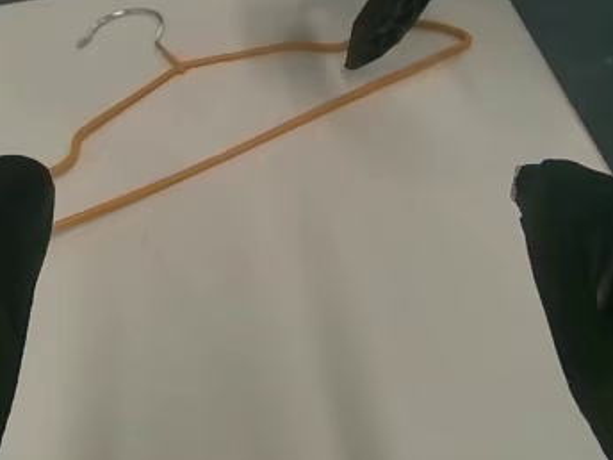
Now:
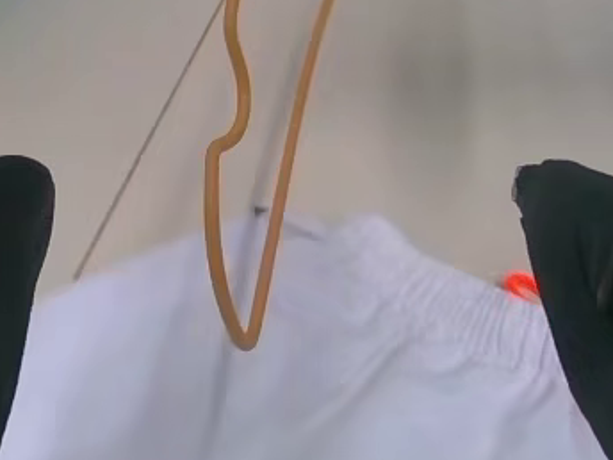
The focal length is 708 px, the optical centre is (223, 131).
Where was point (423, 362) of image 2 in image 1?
out of view
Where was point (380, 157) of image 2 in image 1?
hidden
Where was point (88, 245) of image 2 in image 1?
out of view
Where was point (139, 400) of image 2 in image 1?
out of view
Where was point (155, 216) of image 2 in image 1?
out of view
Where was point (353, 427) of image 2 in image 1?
out of view
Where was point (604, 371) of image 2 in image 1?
on the gripper
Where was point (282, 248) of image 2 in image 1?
out of view
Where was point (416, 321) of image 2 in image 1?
out of view
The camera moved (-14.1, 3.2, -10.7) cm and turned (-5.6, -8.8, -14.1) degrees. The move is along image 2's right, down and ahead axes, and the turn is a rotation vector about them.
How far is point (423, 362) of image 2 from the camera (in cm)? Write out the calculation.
Same point in image 1: out of view, so can't triangulate
Depth ≈ 29.2 cm
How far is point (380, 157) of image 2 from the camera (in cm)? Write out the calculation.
Same point in image 1: hidden, so can't triangulate
Depth ≈ 39.3 cm
